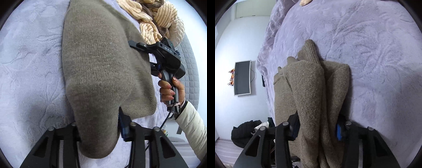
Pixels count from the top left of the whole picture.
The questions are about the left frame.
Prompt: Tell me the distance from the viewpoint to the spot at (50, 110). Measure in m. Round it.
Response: 0.07 m.

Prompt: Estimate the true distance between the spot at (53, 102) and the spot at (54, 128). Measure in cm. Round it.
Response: 3 cm.

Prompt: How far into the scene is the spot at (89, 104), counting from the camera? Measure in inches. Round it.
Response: 3 in.

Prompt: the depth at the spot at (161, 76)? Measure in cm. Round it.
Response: 18 cm.

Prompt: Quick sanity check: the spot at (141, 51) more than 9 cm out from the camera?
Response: Yes.

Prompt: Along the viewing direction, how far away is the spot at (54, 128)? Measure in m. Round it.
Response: 0.06 m.

